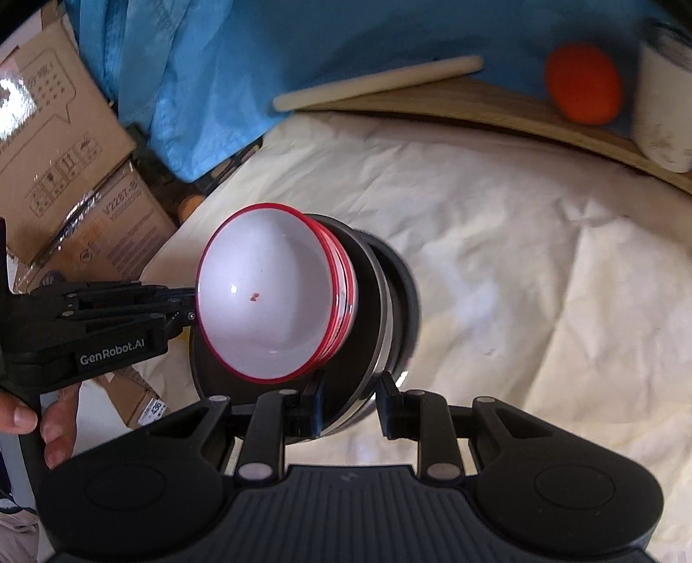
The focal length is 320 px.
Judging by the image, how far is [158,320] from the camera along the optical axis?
0.429ft

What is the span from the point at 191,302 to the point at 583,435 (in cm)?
25.0

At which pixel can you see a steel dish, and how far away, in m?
(385, 303), 0.133 m

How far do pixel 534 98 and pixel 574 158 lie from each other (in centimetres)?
6.8

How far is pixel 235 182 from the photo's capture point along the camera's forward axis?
1.203ft

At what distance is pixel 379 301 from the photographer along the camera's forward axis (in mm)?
132

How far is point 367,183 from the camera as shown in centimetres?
31.4

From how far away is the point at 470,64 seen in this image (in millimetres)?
236

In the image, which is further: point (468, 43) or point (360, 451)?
point (468, 43)

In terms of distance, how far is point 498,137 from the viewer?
264 millimetres

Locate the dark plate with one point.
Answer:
[346, 377]

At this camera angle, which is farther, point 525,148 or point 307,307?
point 525,148

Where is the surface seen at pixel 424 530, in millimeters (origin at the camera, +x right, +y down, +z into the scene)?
(12, 37, 41)

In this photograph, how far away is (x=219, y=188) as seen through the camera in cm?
36.1

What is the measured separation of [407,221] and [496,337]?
12.8cm

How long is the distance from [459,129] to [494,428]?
1.027 feet

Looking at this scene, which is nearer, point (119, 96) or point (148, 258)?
point (119, 96)

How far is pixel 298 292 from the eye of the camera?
0.14 meters

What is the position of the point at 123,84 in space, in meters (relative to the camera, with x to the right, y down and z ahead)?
(-0.204, -0.192, 0.181)
